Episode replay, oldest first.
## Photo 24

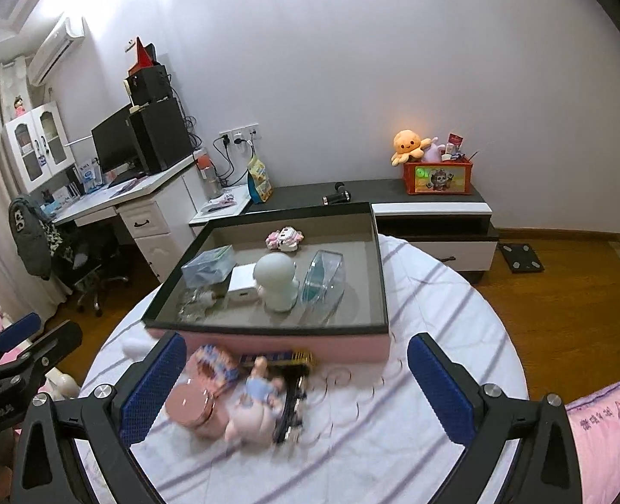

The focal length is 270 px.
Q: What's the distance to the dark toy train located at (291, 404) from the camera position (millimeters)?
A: 203
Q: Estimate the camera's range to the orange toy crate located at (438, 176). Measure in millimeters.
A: 1085
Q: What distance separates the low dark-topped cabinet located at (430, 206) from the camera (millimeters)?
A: 1055
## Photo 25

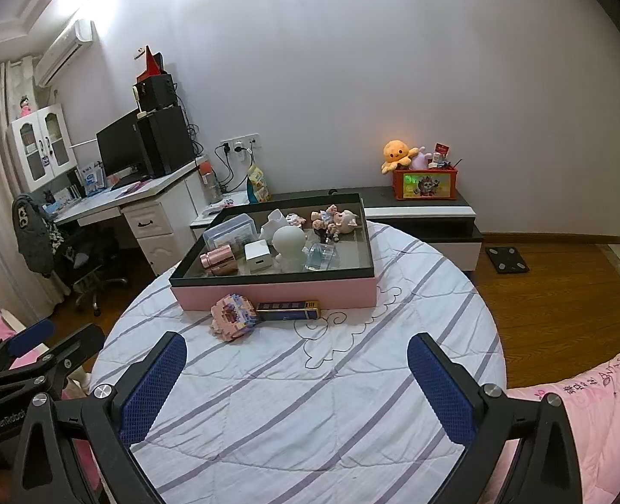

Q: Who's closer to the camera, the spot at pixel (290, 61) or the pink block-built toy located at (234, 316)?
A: pink block-built toy located at (234, 316)
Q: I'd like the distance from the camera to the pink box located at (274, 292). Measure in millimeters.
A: 323
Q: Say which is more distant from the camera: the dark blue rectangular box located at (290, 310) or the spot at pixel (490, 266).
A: spot at pixel (490, 266)
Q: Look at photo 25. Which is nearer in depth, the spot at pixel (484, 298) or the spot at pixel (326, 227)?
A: spot at pixel (326, 227)
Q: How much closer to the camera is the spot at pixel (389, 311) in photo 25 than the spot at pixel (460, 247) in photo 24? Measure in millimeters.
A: 765
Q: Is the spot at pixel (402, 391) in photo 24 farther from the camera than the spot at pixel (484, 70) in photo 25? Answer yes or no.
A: No
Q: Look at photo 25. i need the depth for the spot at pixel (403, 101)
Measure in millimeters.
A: 1187
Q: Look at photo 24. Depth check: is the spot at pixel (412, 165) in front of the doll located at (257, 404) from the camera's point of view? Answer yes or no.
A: No
